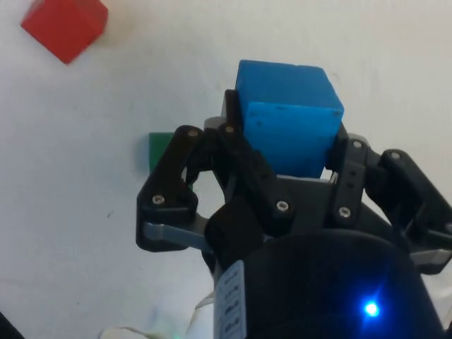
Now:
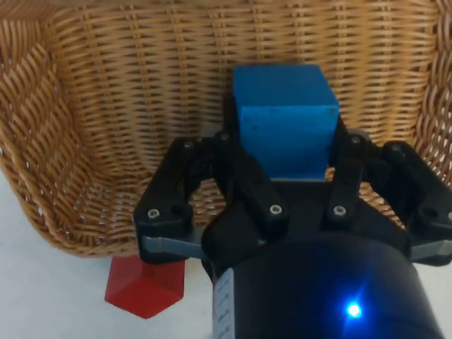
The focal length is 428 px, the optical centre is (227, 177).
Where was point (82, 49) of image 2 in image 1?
out of view
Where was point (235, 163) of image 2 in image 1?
moved
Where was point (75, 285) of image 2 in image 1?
out of view
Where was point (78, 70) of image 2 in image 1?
out of view
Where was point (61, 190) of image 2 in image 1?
out of view
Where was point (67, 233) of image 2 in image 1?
out of view
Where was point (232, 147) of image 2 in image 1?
moved
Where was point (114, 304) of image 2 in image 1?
[33, 31]
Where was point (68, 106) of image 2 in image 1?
out of view
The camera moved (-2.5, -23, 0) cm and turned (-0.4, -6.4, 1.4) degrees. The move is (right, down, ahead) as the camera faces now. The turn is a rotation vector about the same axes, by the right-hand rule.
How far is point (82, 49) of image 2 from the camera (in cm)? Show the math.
In image 1: out of view, so can't triangulate
Estimated depth ≈ 25.9 cm
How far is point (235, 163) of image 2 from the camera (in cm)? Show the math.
In image 1: it moved, so can't triangulate
Estimated depth ≈ 16.2 cm
